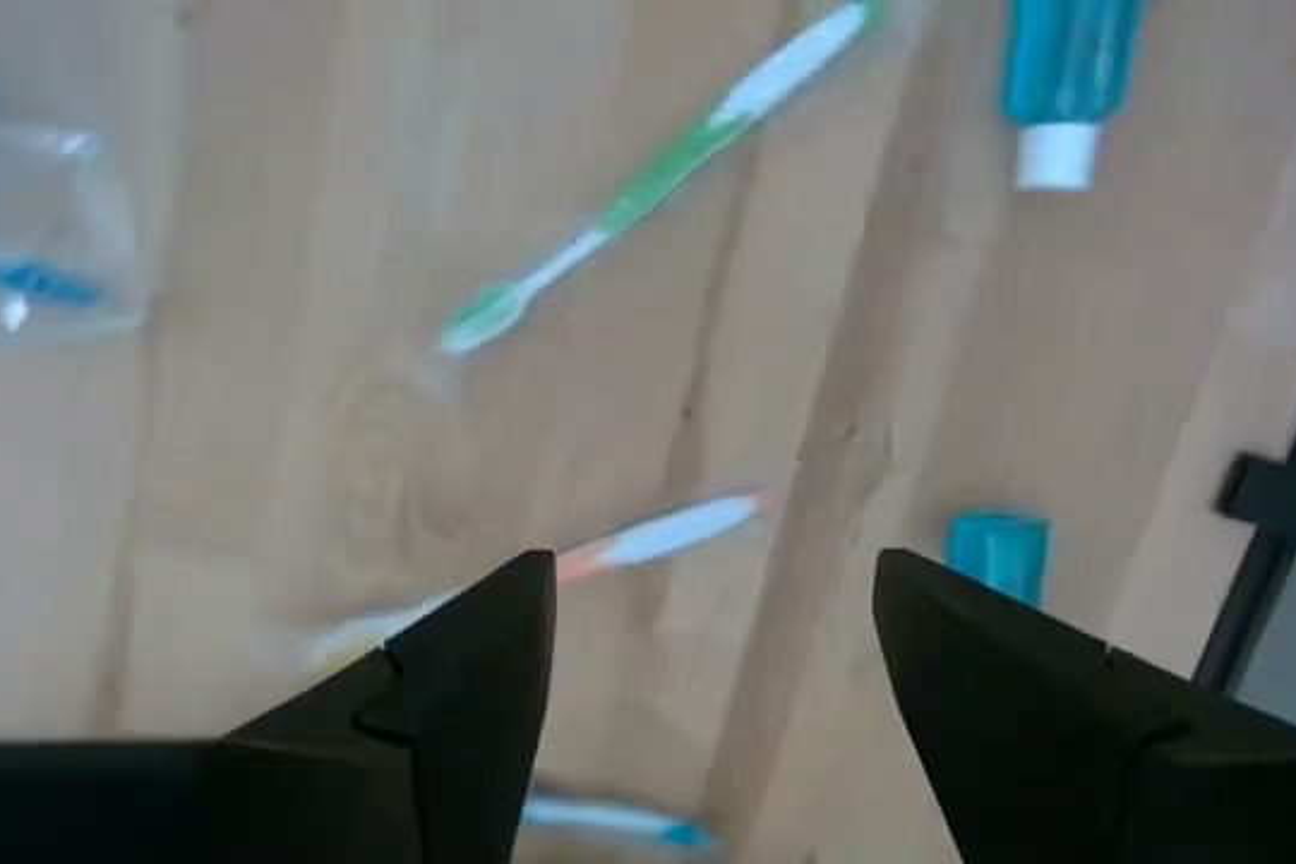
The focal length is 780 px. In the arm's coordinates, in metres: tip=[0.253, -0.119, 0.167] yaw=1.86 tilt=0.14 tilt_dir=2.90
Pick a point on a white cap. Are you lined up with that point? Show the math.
White cap: at (1057, 147)
Spot straight below the gripper: (636, 381)
Gap right in the picture ≈ 0.134 m
Gap up in the picture ≈ 0.077 m
Picture right, in the arm's axes = (cos(yaw), sin(yaw)) = (cos(1.86), sin(1.86)) = (-0.285, 0.958)
Picture up, in the arm's axes = (-sin(yaw), cos(yaw)) = (-0.958, -0.285)
Move = gap right · picture right + gap up · picture up = 0.134 · (-0.285, 0.958) + 0.077 · (-0.958, -0.285) = (-0.112, 0.106) m
Target = tip + move = (0.253, -0.119) + (-0.112, 0.106) = (0.141, -0.013) m
Distance to move = √((-0.112)² + 0.106²) = 0.154 m
Lined up (within 0.02 m)? 0.154 ≥ 0.02, so no
